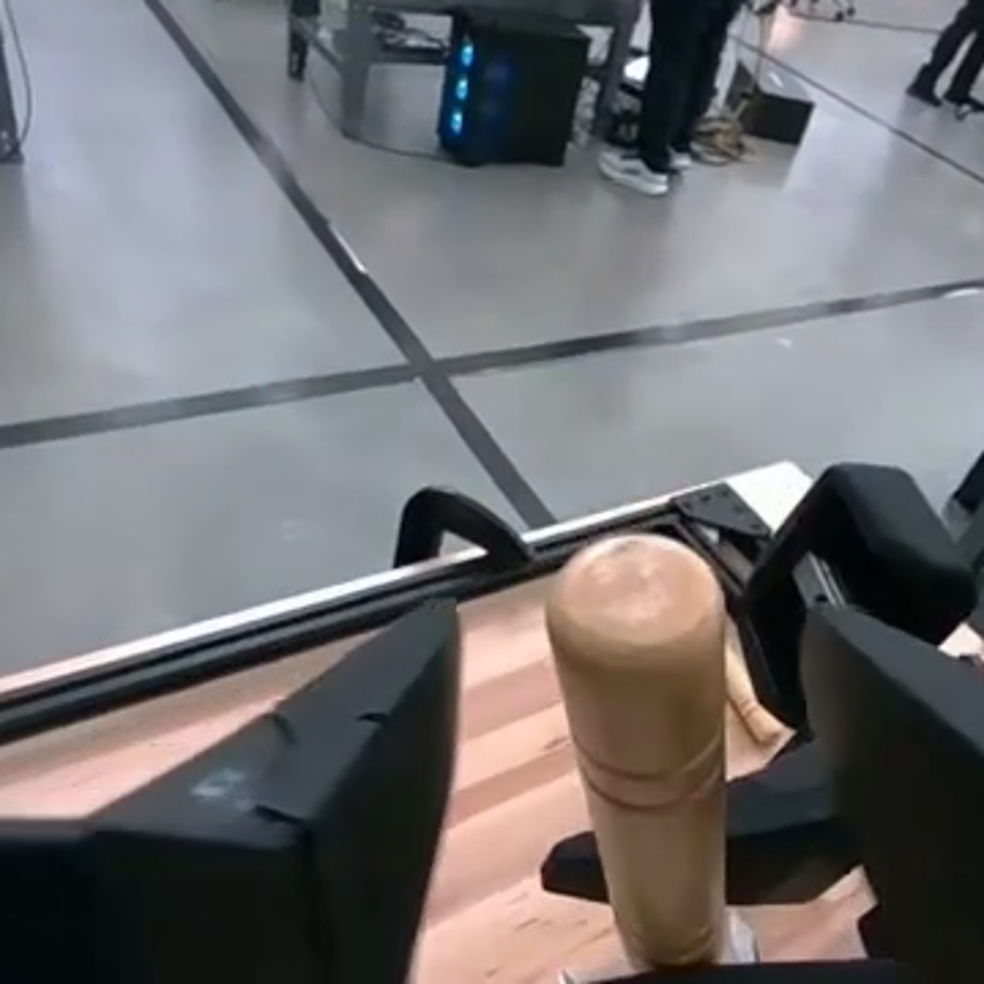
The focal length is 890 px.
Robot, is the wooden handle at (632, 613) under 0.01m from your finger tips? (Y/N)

N

